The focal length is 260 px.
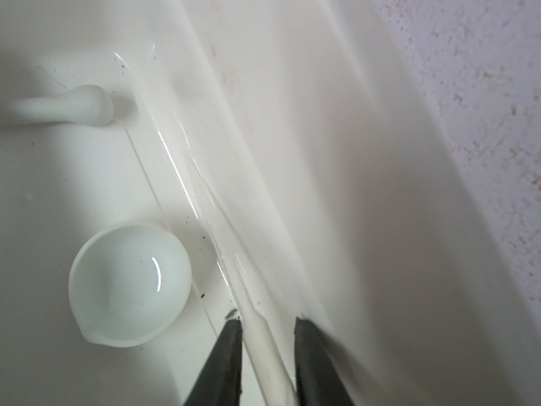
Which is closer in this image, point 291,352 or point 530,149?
point 291,352

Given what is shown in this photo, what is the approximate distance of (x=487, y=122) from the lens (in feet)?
0.796

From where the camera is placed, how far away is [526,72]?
0.680ft

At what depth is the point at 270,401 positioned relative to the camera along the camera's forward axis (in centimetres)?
9.0

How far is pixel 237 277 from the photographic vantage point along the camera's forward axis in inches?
4.86

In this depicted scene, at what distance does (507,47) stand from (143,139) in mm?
288

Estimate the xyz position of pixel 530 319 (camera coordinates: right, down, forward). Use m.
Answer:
(0.255, 0.106, 0.267)

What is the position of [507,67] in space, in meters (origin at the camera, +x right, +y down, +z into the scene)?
(0.200, -0.107, 0.216)

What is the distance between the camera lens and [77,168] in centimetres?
13.5

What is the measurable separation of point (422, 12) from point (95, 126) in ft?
1.006

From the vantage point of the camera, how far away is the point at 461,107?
25.6 centimetres

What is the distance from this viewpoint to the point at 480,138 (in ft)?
0.828

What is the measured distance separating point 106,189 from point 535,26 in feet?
1.037

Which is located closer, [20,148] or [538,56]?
[20,148]

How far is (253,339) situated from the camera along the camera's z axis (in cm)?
10.3

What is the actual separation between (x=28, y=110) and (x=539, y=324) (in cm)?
43.2

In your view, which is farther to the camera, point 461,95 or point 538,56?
point 461,95
